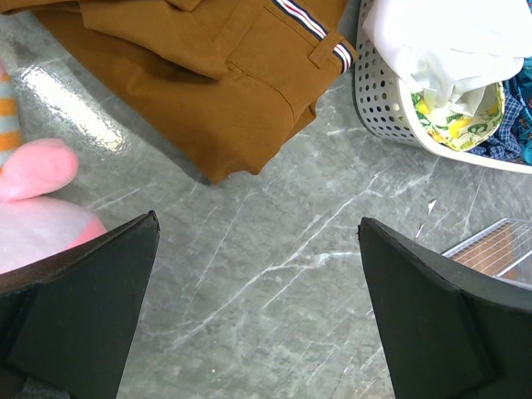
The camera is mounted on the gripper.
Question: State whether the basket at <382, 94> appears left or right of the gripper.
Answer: Right.

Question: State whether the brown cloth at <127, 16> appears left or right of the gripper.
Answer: Left.

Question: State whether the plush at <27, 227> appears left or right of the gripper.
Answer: Left.

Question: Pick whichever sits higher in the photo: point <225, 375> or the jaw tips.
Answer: The jaw tips.

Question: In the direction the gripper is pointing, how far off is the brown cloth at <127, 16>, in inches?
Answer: 4.2 in.

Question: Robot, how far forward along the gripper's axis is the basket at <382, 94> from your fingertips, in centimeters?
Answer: 20.0 cm.

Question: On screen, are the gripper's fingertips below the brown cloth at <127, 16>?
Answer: Yes.

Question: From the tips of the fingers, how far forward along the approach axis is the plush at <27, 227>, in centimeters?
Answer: 1.4 cm.

